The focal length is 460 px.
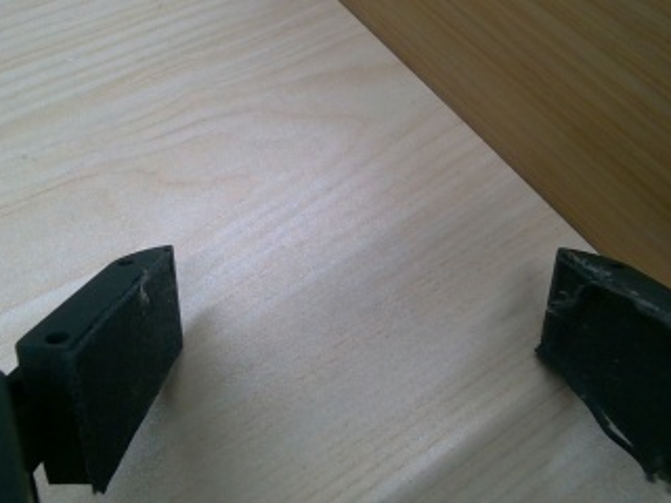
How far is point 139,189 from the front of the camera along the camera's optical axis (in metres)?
0.12

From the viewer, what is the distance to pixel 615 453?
0.09m

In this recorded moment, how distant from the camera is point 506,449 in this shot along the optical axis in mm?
92

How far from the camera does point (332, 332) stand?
0.336 feet

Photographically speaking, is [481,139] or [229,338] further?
[481,139]

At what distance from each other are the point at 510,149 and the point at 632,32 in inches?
1.66

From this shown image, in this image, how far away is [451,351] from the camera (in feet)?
0.33

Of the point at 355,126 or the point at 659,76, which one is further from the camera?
the point at 355,126

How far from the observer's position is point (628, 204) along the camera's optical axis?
0.10m

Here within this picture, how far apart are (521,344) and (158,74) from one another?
5.06 inches

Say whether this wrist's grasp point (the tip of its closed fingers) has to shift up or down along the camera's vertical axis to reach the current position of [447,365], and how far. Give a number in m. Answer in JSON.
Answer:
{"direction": "down", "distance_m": 0.017}

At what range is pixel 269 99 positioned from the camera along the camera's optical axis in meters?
0.14

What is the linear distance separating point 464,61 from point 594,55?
0.04 m

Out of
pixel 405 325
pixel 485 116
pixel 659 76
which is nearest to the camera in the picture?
pixel 659 76

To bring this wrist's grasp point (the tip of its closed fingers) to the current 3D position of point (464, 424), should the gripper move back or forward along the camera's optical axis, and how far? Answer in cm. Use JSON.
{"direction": "back", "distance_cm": 2.0}

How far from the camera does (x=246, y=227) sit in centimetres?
11.5

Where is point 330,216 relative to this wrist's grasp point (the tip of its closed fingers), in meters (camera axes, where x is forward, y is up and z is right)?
(0.003, 0.016, -0.008)

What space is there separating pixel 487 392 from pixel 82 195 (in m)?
0.11

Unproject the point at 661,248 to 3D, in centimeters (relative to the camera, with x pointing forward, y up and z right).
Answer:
(9.8, 0.1, 6.9)

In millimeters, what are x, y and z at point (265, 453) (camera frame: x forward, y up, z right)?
(90, -40, -14)

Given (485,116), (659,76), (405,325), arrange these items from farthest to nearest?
(485,116) → (405,325) → (659,76)

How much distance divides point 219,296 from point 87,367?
4.6cm

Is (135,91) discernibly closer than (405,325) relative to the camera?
No

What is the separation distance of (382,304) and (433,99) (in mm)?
68

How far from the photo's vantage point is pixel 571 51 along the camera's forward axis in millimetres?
94

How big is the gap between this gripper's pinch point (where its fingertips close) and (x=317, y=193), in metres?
0.03

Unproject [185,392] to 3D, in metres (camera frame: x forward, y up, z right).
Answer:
(0.096, -0.030, -0.032)
